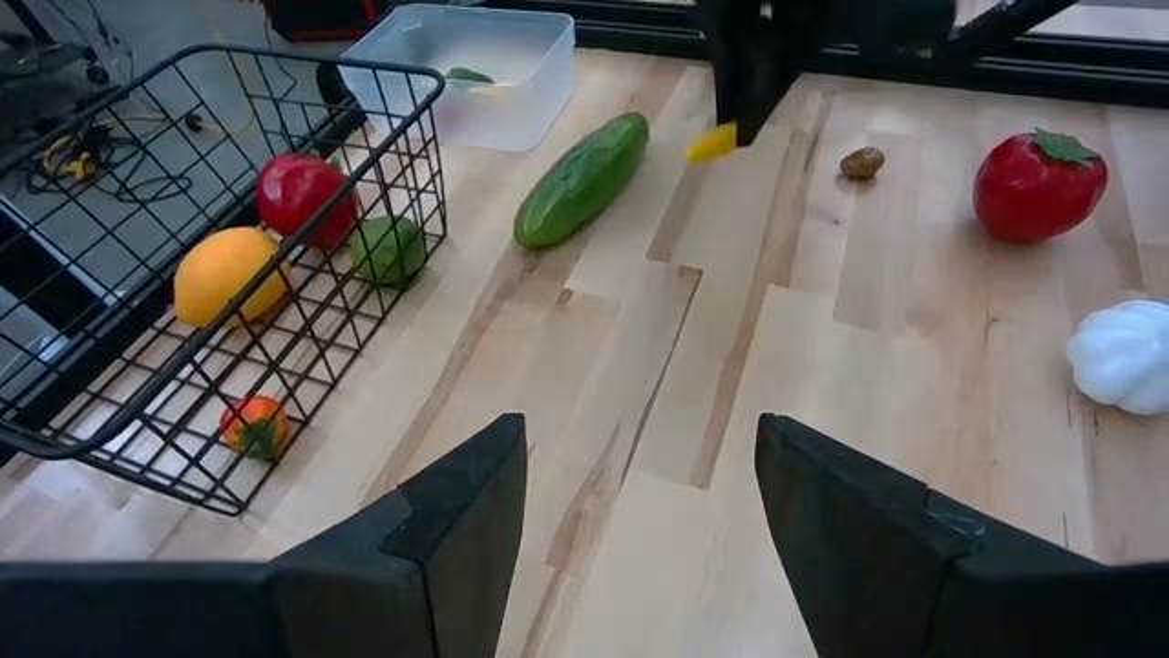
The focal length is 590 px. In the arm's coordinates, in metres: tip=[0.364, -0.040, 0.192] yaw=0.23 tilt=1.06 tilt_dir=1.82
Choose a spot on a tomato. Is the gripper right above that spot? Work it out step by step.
Tomato: at (1042, 183)
Where the gripper would land: below the image
Offset right in the image ~ 0.260 m
Offset up in the image ~ 0.244 m
Image right, in the arm's axes = (cos(yaw), sin(yaw)) = (cos(0.23), sin(0.23)) = (0.974, 0.228)
Image up, in the arm's axes = (-sin(yaw), cos(yaw)) = (-0.228, 0.974)
Move = offset right * image right + offset up * image up = 0.260 * (0.974, 0.228) + 0.244 * (-0.228, 0.974) = (0.198, 0.297) m
New position = tip + move = (0.364, -0.040) + (0.198, 0.297) = (0.562, 0.257) m
Distance to move = sqrt(0.198**2 + 0.297**2) = 0.357 m
Lined up (within 0.02 m)? 0.357 >= 0.02, so no
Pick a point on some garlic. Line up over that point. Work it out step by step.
Garlic: at (1120, 357)
Where the gripper would land: below the image
Offset right in the image ~ 0.255 m
Offset up in the image ~ 0.129 m
Image right, in the arm's axes = (cos(yaw), sin(yaw)) = (cos(0.23), sin(0.23)) = (0.974, 0.228)
Image up, in the arm's axes = (-sin(yaw), cos(yaw)) = (-0.228, 0.974)
Move = offset right * image right + offset up * image up = 0.255 * (0.974, 0.228) + 0.129 * (-0.228, 0.974) = (0.219, 0.184) m
New position = tip + move = (0.364, -0.040) + (0.219, 0.184) = (0.583, 0.144) m
Distance to move = sqrt(0.219**2 + 0.184**2) = 0.286 m
Lined up before moving (within 0.02 m)? 0.286 >= 0.02, so no
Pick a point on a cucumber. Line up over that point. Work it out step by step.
Cucumber: at (583, 178)
Where the gripper would land: below the image
Offset right in the image ~ -0.023 m
Offset up in the image ~ 0.309 m
Image right, in the arm's axes = (cos(yaw), sin(yaw)) = (cos(0.23), sin(0.23)) = (0.974, 0.228)
Image up, in the arm's axes = (-sin(yaw), cos(yaw)) = (-0.228, 0.974)
Move = offset right * image right + offset up * image up = -0.023 * (0.974, 0.228) + 0.309 * (-0.228, 0.974) = (-0.093, 0.296) m
New position = tip + move = (0.364, -0.040) + (-0.093, 0.296) = (0.271, 0.256) m
Distance to move = sqrt((-0.093)**2 + 0.296**2) = 0.310 m
Lined up before moving (within 0.02 m)? 0.310 >= 0.02, so no
